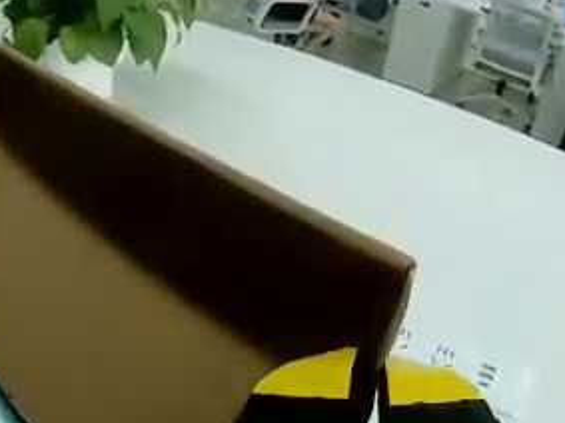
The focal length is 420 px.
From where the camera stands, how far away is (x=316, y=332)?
133mm

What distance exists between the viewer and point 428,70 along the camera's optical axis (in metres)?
2.778

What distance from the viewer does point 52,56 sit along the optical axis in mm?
514

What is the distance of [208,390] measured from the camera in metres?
0.143

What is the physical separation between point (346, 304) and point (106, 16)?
0.479m

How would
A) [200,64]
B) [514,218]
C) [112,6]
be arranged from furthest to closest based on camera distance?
[200,64] > [514,218] > [112,6]

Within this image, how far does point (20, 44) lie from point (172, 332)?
0.462 m

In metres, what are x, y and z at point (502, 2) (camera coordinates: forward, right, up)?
(2.315, 1.451, 1.416)

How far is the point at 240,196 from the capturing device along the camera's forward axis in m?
0.134

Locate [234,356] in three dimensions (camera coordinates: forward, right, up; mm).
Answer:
(148, -19, -53)

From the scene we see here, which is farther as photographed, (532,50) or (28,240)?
(532,50)

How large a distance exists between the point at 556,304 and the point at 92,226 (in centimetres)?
43.4

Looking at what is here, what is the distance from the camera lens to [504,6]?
2319 mm

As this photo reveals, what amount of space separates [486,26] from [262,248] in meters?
2.968

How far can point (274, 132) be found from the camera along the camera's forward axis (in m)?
0.615

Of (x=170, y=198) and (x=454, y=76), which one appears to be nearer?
(x=170, y=198)

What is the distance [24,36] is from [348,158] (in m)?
0.469

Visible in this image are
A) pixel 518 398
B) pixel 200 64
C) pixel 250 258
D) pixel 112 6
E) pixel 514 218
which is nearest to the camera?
pixel 250 258

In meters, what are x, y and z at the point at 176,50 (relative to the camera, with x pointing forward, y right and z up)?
(0.878, -0.248, 0.350)

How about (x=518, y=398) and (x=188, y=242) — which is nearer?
(x=188, y=242)

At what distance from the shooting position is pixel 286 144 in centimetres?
59.0

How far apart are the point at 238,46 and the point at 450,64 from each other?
2.426m

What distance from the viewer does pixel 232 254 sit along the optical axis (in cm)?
14.4
